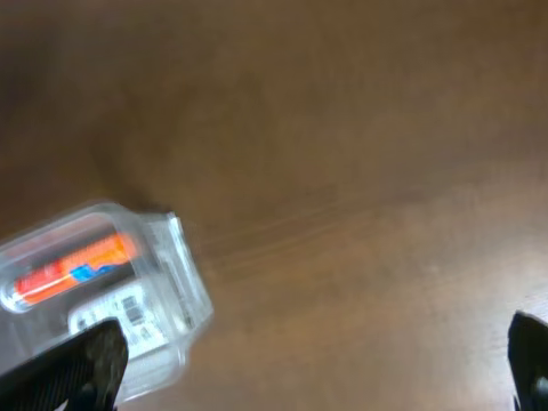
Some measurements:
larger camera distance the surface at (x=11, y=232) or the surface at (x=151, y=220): The surface at (x=11, y=232)
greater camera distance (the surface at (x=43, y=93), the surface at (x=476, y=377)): The surface at (x=43, y=93)
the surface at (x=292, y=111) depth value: 13.0 inches
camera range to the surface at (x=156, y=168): 14.0 inches
